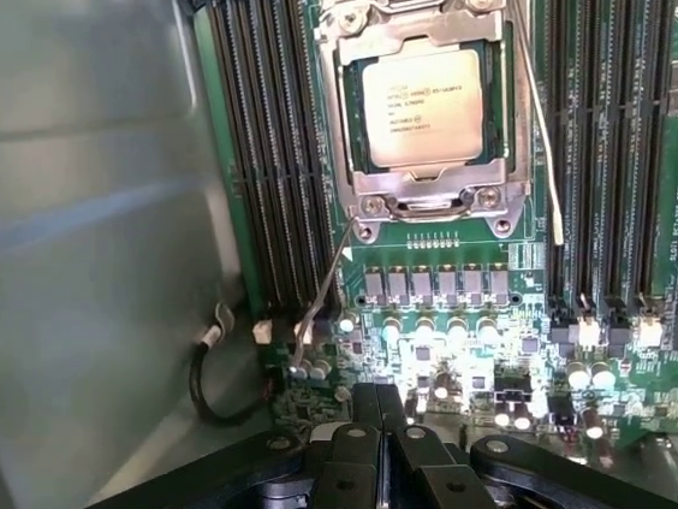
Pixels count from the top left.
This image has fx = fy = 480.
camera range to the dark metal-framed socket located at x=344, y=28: 178 millimeters
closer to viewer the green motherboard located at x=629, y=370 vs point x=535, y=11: point x=535, y=11
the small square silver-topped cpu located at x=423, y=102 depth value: 177 millimeters
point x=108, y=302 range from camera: 156 millimeters
